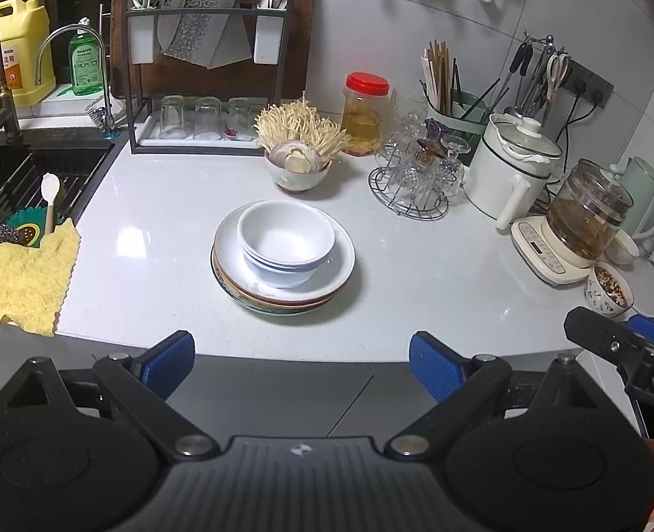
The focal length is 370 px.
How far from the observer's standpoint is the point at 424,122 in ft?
2.231

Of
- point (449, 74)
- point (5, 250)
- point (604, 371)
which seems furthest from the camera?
point (449, 74)

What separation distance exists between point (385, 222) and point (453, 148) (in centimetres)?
19.8

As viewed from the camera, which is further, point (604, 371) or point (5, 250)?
point (604, 371)

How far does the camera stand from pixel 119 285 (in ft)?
1.435

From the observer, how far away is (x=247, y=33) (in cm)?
53.9

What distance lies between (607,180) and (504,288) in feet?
1.006

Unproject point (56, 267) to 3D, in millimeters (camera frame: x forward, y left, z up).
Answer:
(426, 388, -6)

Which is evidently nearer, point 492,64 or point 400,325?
point 400,325

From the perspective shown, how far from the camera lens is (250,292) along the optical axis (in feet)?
1.414

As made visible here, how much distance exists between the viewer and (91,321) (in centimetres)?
39.1

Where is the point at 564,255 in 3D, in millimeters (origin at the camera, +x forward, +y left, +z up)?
(627, -478, 15)

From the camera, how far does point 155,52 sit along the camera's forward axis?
0.517m

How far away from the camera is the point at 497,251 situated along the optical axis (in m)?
0.659

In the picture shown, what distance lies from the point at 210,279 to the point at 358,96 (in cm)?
48.5

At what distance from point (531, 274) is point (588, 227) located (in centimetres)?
15.2

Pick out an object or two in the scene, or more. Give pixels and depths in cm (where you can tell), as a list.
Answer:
- glass rack [417,178]
- white counter [427,281]: 56.3 cm

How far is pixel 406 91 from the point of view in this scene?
2.415 feet
